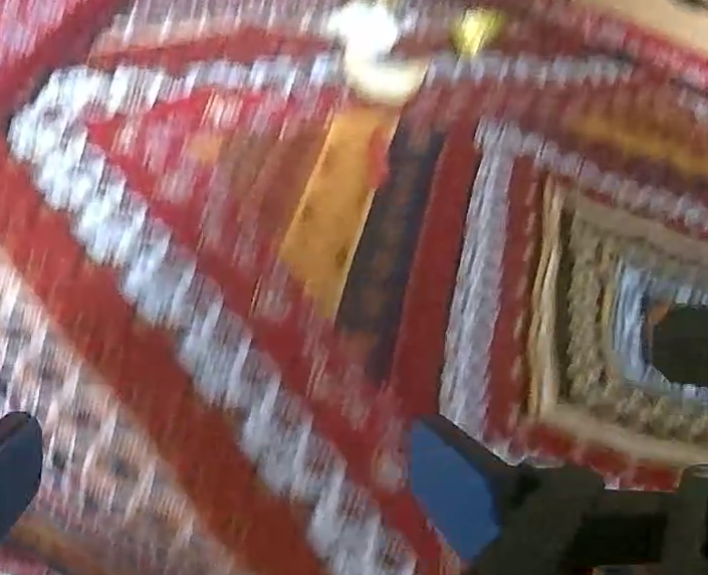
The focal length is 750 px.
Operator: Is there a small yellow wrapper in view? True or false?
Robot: True
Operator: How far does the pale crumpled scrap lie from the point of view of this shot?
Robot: About 20.6 inches
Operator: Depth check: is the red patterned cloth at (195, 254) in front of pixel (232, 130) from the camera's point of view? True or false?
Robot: True
